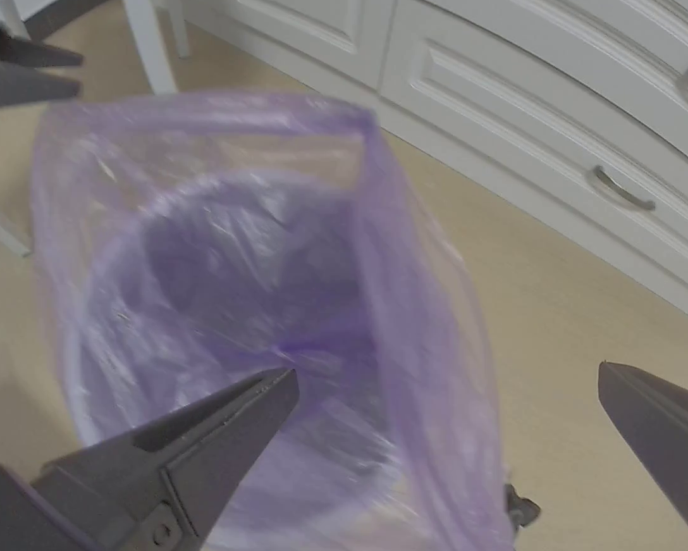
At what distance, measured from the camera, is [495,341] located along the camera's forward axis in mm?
424

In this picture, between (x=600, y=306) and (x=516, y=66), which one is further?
(x=600, y=306)

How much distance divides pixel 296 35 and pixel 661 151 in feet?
1.940

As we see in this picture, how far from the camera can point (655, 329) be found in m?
0.416

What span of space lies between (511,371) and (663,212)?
31.2cm

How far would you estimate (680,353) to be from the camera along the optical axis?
39.8 centimetres

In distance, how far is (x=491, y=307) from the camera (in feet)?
1.449

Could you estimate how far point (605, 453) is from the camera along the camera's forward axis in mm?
358

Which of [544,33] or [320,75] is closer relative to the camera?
[544,33]

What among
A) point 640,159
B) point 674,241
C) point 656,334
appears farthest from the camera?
point 656,334

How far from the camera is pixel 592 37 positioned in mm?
209

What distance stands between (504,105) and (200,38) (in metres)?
0.709

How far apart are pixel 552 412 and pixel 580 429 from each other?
5.3 cm

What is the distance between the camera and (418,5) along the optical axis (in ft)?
1.022

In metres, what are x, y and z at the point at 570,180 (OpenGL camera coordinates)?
(0.316, 0.127, -0.375)

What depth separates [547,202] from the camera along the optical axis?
1.458 ft

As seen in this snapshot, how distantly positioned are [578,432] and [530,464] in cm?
8.9

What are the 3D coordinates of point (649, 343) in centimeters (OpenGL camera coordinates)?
(50.3, -14.8, -40.9)

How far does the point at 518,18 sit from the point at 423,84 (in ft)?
0.592

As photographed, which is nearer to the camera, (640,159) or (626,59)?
(626,59)

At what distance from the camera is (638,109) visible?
22.9cm

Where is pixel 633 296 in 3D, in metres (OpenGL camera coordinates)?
(0.499, -0.062, -0.439)

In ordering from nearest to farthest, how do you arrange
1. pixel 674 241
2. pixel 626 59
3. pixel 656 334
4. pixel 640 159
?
pixel 626 59, pixel 640 159, pixel 674 241, pixel 656 334
